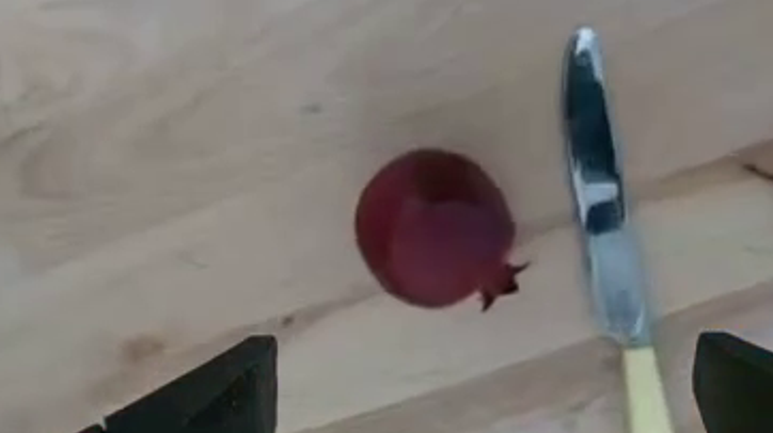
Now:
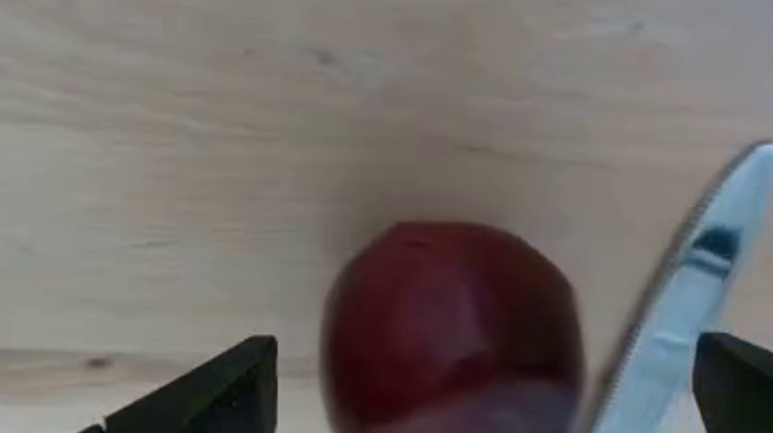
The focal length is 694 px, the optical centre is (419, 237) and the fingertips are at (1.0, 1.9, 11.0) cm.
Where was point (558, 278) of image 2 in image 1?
[466, 160]
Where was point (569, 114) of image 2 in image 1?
[455, 70]
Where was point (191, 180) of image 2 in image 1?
[287, 199]
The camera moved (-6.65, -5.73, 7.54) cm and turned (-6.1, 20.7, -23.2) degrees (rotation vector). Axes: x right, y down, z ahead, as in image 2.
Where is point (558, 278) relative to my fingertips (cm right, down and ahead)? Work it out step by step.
Same point in image 1: (466, 160)
Lens distortion: small
Corrected for the turn = (466, 160) rotated by (6.1, -20.7, 23.2) degrees = (259, 55)
Disparity in x = 259 - 558 = -299 px
Pixels from centre = 259 - 419 = -160 px
Depth = (focal length × move right - pixels from centre × move ahead) / disparity = (694 × (-6.65) - (-160) × 7.54) / (-299) = (-4615.1 - (-1206.4)) / (-299) = -3408.7 / (-299) = 11.4 cm
Right of the camera = (x - centre x) × depth / focal length = (558 - 419) × 11.4 / 694 = 2.3 cm
Down from the camera = (y - centre y) × depth / focal length = (278 - 237) × 11.4 / 694 = 0.7 cm
Offset = (right, down, depth) - fingertips = (2.3, 0.7, 11.4) - (1.0, 1.9, 11.0) = (1.3, -1.2, 0.4) cm
Between the fingers? maybe
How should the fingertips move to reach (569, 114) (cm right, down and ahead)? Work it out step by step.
Same point in image 1: (455, 70)
Lens distortion: small
Corrected for the turn = (455, 70) rotated by (6.1, -20.7, 23.2) degrees = (286, -38)
Disparity in x = 286 - 569 = -283 px
Pixels from centre = 286 - 419 = -133 px
Depth = (focal length × move right - pixels from centre × move ahead) / disparity = (694 × (-6.65) - (-133) × 7.54) / (-283) = (-4615.1 - (-1002.82)) / (-283) = -3612.28 / (-283) = 12.8 cm
Right of the camera = (x - centre x) × depth / focal length = (569 - 419) × 12.8 / 694 = 2.8 cm
Down from the camera = (y - centre y) × depth / focal length = (114 - 237) × 12.8 / 694 = -2.3 cm
Offset = (right, down, depth) - fingertips = (2.8, -2.3, 12.8) - (1.0, 1.9, 11.0) = (1.8, -4.2, 1.8) cm
Between the fingers? no
